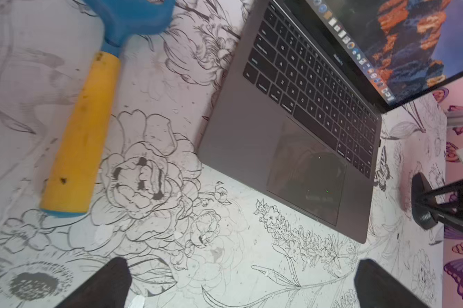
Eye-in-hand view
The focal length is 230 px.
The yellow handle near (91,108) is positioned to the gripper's left.
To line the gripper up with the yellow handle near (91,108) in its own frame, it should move 9.8 centimeters left and 3.7 centimeters up.
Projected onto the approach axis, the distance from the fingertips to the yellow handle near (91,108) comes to 8.1 centimeters.
